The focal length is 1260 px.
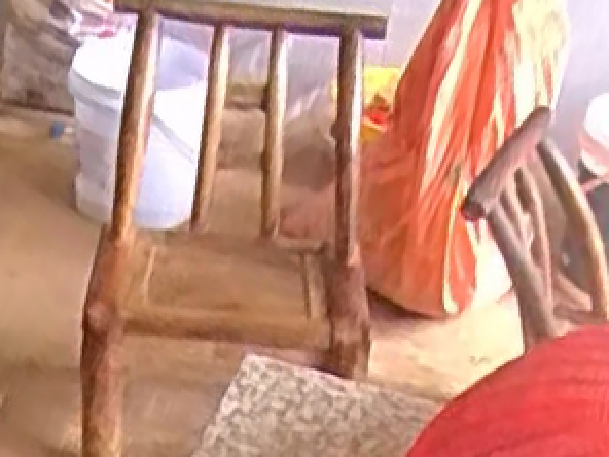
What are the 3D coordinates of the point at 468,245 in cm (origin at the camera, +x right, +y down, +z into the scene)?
(25.4, 2.7, 198.2)

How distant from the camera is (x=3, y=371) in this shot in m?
1.916

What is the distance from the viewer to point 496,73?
6.151 ft

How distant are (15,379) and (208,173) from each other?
1.413 ft

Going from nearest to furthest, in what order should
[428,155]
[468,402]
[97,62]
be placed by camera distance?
[468,402] → [428,155] → [97,62]

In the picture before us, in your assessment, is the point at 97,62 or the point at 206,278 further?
the point at 97,62

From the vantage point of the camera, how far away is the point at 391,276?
7.024 ft

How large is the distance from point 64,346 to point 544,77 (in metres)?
0.855

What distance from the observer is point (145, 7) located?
1718 mm

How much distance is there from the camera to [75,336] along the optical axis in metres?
1.923

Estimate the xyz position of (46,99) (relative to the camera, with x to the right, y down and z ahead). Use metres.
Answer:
(-0.511, -0.255, 2.455)

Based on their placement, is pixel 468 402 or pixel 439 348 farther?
pixel 439 348

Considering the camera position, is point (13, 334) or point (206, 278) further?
point (13, 334)

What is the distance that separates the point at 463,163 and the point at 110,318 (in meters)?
0.593

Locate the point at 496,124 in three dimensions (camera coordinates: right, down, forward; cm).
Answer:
(28.5, -15.4, 188.6)

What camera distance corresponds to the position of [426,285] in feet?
6.884

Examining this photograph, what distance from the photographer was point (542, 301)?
5.522ft

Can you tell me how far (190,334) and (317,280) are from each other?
0.239 meters

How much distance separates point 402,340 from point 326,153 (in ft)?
1.227

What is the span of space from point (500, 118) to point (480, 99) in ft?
0.136

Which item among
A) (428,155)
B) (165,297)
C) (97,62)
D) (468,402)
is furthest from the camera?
(97,62)

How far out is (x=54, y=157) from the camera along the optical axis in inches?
95.17

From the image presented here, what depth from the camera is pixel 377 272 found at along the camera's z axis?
7.148ft
